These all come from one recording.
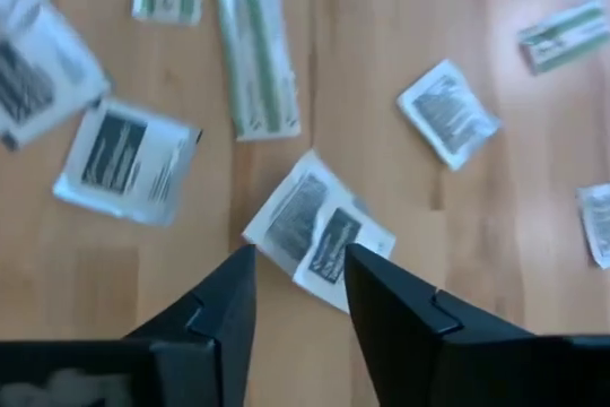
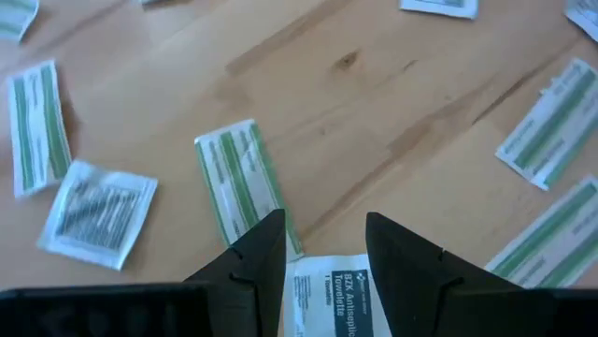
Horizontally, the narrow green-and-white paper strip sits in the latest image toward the left.
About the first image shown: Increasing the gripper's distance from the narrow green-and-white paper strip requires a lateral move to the left.
